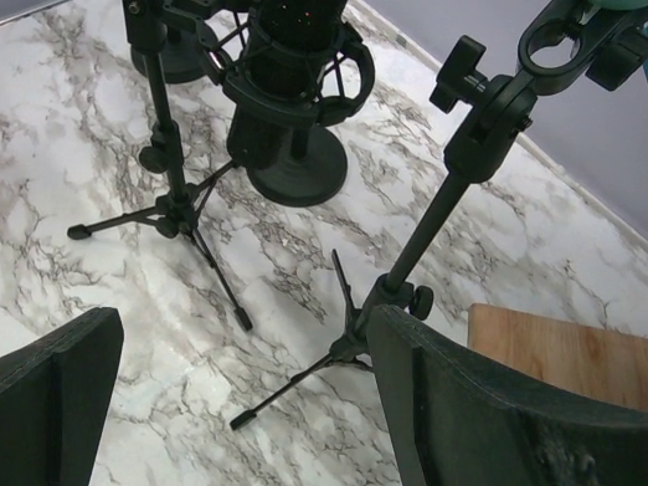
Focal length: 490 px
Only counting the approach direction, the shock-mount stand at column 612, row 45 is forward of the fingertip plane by 67 mm.
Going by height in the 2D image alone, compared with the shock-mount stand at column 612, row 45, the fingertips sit lower.
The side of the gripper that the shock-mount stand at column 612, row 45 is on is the right.
